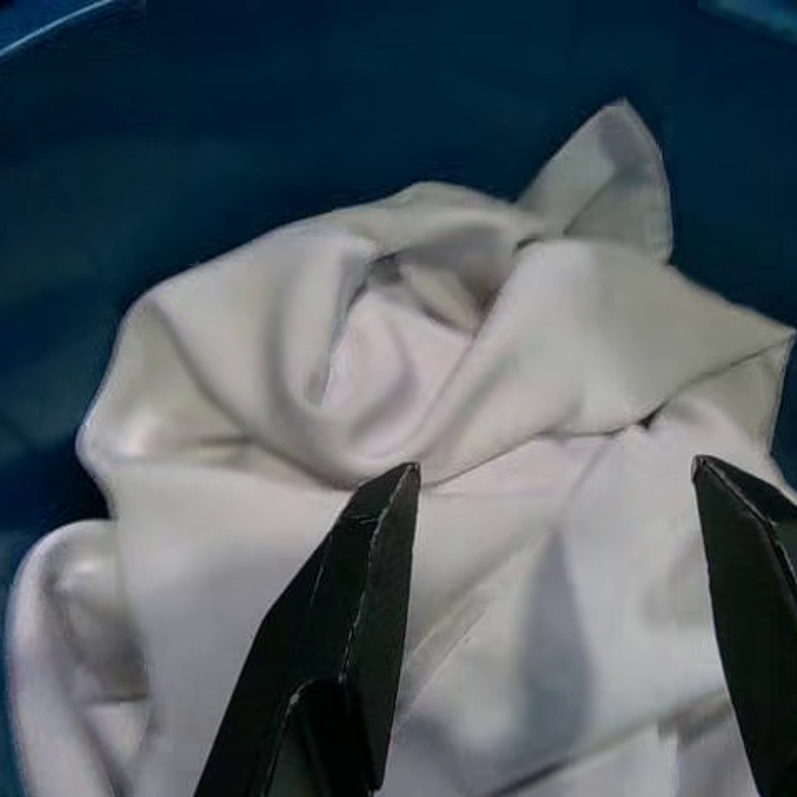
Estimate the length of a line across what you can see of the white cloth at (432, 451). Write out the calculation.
Real size ≈ 21.1 cm
Opposite edges: (80, 451), (766, 451)
Size in the image = 766 - 80 = 686 px
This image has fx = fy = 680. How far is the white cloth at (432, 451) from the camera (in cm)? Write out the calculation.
Distance from the camera = focal length * real size / size in the image = 680 * 21.1 / 686 = 20.9 cm
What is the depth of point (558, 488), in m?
0.18
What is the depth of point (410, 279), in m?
0.23
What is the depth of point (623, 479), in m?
0.19
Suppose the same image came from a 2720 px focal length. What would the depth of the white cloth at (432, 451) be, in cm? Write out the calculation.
Distance from the camera = focal length * real size / size in the image = 2720 * 21.1 / 686 = 83.7 cm
